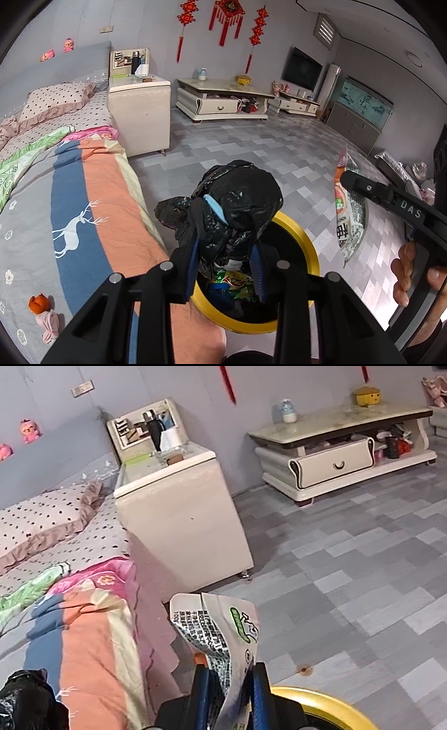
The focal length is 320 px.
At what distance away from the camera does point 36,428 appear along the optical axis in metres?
1.98

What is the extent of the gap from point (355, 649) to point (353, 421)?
1.58 meters

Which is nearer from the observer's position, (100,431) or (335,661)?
(335,661)

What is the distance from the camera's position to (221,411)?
2.30 m

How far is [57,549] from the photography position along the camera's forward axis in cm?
147.2

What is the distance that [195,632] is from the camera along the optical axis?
119 mm

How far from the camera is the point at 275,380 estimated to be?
228.7cm

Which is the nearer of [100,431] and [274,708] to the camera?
[274,708]

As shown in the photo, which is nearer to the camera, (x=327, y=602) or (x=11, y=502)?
(x=327, y=602)

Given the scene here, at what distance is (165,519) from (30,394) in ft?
5.45

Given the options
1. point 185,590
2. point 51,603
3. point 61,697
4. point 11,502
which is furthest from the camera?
point 11,502

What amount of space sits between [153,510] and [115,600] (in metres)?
0.69

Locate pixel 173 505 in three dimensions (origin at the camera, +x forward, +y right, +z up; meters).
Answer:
(1.310, -0.203, 0.175)

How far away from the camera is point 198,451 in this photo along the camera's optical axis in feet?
4.58

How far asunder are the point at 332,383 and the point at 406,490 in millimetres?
1177

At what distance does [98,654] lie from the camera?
0.53 metres

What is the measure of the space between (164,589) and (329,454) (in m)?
1.30

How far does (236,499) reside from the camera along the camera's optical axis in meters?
2.47

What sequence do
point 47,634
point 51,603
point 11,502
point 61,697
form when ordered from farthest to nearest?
point 11,502 → point 51,603 → point 47,634 → point 61,697

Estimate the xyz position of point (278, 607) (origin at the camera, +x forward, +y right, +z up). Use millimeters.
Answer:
(1282, 224, -237)

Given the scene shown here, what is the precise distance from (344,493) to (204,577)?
3.812 ft

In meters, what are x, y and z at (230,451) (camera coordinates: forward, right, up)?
(2.440, 0.050, 0.757)

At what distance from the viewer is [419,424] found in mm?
2042
